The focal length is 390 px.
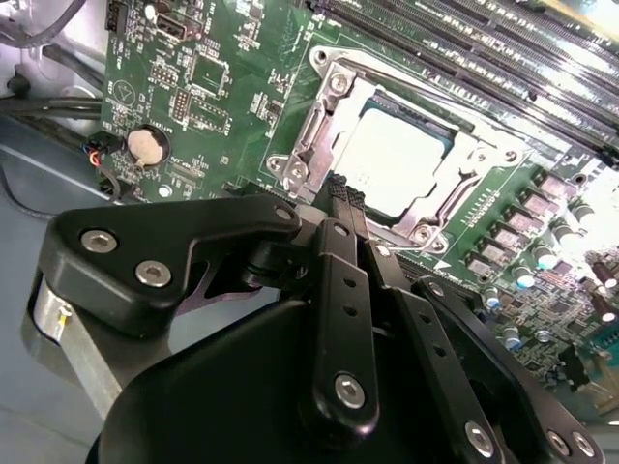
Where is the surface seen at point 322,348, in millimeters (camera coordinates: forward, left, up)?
(68, -3, -21)

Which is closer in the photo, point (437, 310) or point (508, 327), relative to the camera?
point (437, 310)

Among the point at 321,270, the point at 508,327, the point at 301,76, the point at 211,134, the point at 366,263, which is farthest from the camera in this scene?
the point at 508,327

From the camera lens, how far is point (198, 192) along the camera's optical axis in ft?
0.705

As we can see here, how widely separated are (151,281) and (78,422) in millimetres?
102

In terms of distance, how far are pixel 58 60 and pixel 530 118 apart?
238 millimetres

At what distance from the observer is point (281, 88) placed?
6.88 inches

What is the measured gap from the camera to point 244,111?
0.184m

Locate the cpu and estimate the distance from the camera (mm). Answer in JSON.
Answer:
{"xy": [391, 160], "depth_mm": 173}

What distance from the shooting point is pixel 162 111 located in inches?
7.63

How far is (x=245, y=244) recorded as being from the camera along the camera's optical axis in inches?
4.00

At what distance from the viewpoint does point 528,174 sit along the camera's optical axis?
171 mm

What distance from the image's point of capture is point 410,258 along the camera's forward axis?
207 millimetres

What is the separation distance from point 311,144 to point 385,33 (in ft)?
0.182

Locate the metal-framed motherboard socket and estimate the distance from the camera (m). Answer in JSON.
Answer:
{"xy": [318, 117], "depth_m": 0.172}

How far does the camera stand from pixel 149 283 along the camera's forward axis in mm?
69

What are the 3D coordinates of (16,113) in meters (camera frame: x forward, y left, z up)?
(0.218, 0.168, 0.067)

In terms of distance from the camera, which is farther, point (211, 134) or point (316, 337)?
point (211, 134)

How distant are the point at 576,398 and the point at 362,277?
0.193 m
